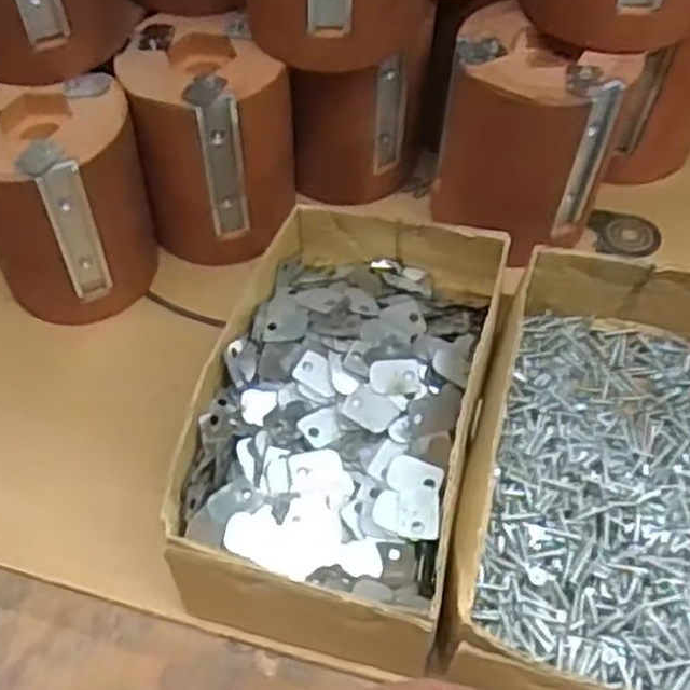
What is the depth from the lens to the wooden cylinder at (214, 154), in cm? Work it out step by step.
Edges: (166, 13), (232, 264)
Real size across the view ≈ 12.7 cm
Size in the image = √((232 - 166)² + (264 - 13)²) = 260 px
Focal length ≈ 840 px
Distance = focal length × real size / size in the image = 840 × 12.7 / 260 = 41.0 cm
